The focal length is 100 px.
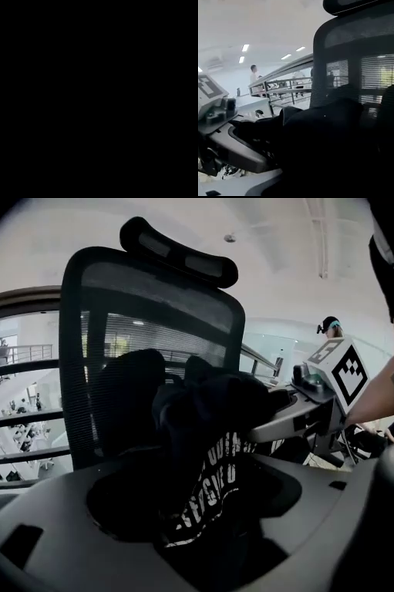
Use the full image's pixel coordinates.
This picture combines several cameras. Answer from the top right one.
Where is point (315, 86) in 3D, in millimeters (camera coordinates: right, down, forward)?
(70, -42, 366)

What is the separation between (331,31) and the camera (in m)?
0.32

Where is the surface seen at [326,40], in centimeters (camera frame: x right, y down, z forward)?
(9.6, -21.6, 34.6)

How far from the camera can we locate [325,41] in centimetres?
35.2

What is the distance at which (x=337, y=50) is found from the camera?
0.981 feet

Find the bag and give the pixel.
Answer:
(340,145)

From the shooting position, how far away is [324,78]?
0.34m

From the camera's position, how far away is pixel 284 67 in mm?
959

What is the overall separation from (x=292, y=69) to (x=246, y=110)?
524mm

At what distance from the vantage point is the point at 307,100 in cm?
432.1

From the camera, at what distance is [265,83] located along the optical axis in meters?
1.65

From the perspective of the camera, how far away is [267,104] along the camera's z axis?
1.03m
